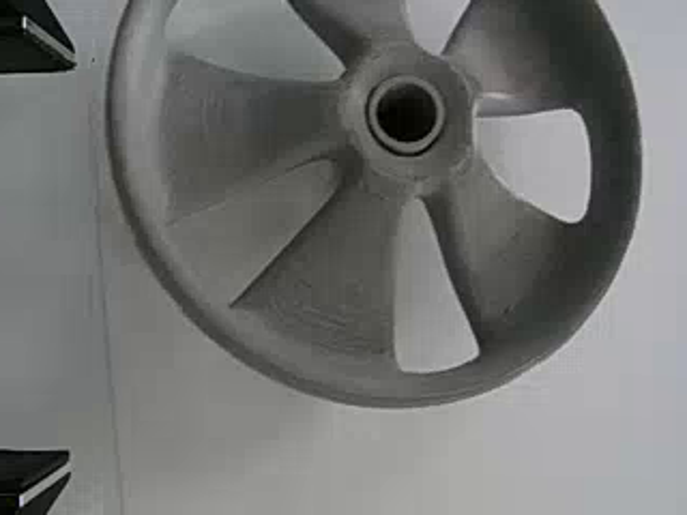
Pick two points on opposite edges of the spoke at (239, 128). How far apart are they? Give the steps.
Physical size: about 8.9 cm
Opposite edges: (159, 139), (335, 117)
Apparent size = sqrt((335 - 159)^2 + (139 - 117)^2) = 177 px
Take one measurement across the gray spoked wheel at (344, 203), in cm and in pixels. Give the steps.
Physical size: about 27.5 cm
Opposite edges: (123, 203), (636, 203)
Apparent size = 636 - 123 = 513 px
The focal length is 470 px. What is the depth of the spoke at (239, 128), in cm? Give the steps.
Depth = focal length * physical size / apparent size = 470 * 8.9 / 177 = 23.6 cm
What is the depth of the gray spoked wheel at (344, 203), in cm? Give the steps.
Depth = focal length * physical size / apparent size = 470 * 27.5 / 513 = 25.2 cm
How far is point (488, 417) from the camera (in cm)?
33.3
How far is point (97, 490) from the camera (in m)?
0.317
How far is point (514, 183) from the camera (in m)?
0.349
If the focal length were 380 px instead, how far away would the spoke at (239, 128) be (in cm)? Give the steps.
Depth = focal length * physical size / apparent size = 380 * 8.9 / 177 = 19.1 cm
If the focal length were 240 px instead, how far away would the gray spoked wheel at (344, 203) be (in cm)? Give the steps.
Depth = focal length * physical size / apparent size = 240 * 27.5 / 513 = 12.9 cm
